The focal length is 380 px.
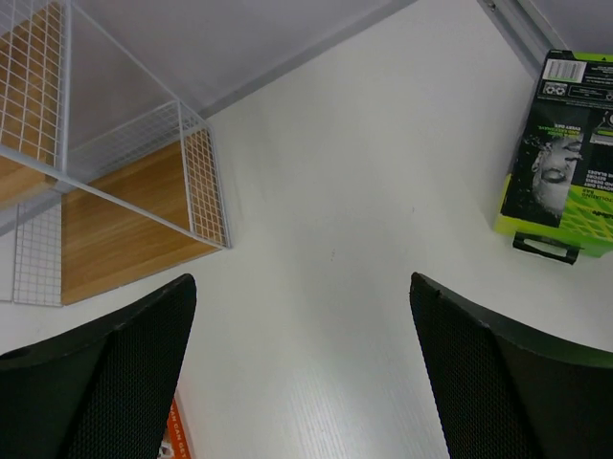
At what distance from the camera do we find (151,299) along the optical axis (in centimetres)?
11.4

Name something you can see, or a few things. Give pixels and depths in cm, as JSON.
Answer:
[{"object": "green-and-black pack", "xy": [565, 158], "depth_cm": 33.9}]

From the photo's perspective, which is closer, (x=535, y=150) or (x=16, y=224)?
(x=535, y=150)

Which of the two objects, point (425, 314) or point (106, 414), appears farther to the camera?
point (425, 314)

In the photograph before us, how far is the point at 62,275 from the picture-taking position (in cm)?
58.2

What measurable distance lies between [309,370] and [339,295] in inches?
3.55

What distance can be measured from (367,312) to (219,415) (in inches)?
8.56

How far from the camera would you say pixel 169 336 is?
0.394 ft

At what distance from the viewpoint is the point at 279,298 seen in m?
0.457

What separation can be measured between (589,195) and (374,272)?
0.212 m

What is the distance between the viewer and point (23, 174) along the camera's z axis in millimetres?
282

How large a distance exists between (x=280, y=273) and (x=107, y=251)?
0.926ft

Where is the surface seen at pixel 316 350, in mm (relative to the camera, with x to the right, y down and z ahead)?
(13, 136, 424)

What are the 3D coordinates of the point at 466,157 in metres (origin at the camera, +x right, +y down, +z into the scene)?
(0.183, -0.083, 0.422)

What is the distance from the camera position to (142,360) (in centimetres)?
10.1

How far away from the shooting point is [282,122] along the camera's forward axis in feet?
1.713

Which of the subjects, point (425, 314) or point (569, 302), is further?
point (569, 302)

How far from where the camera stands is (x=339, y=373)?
0.409 m
